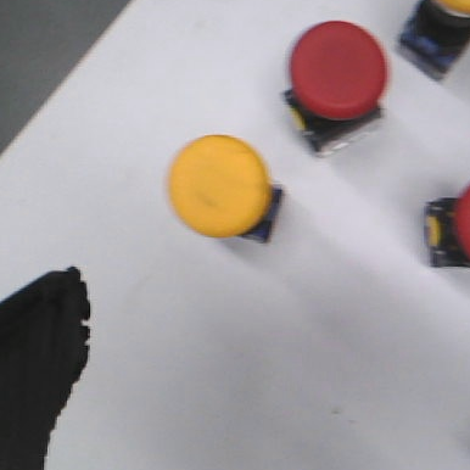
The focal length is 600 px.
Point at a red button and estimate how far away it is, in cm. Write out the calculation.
Pixel: (339, 61)
Endpoints: (338, 21), (338, 118)
Size in the image = 118 - 21 = 97 px
True size: about 3.8 cm
Distance = focal length * true size / size in the image = 600 * 3.8 / 97 = 23.5 cm
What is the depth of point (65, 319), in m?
0.09
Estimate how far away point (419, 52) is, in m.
0.28
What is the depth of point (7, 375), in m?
0.08
